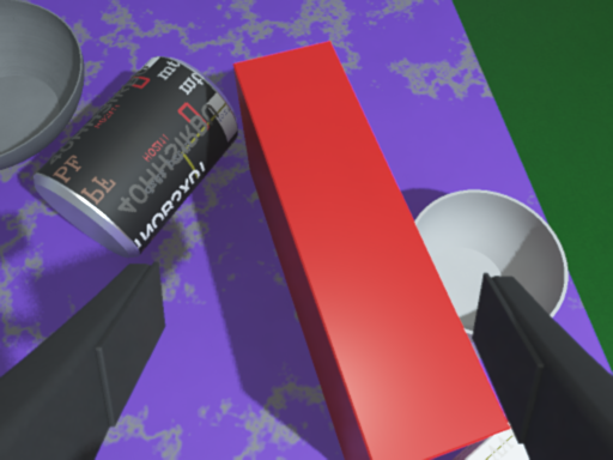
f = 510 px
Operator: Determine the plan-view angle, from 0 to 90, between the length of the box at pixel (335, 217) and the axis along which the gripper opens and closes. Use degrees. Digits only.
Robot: 70
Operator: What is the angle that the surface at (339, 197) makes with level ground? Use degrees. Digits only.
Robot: 0
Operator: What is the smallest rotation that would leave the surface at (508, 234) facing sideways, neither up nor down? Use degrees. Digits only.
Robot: 24
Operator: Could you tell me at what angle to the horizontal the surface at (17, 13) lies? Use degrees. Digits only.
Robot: 70
